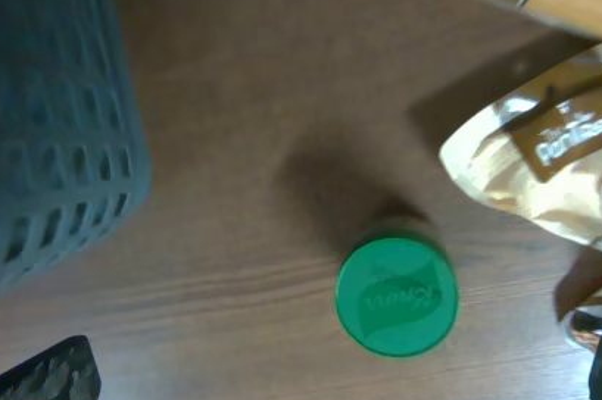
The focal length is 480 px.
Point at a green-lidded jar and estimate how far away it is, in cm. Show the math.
Position in the image: (396, 287)
Edges: (363, 241), (430, 347)
Apparent size = √((430 - 363)² + (347 - 241)²) = 125 px
Physical size ≈ 6.6 cm
Depth = focal length · physical size / apparent size = 480 · 6.6 / 125 = 25.3 cm
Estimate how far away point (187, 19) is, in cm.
33.8
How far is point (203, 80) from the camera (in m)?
0.340
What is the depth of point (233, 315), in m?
0.354
